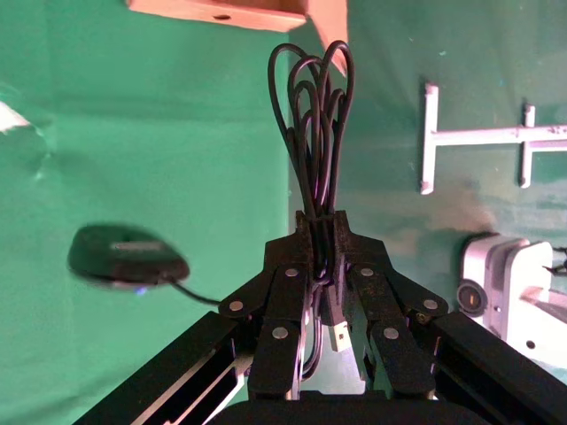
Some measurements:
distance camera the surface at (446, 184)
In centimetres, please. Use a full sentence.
The camera is separated from the surface at (446, 184) by 179.9cm.

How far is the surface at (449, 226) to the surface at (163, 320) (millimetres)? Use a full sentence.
Measured point to point, the surface at (449, 226) and the surface at (163, 320) are 1709mm apart.

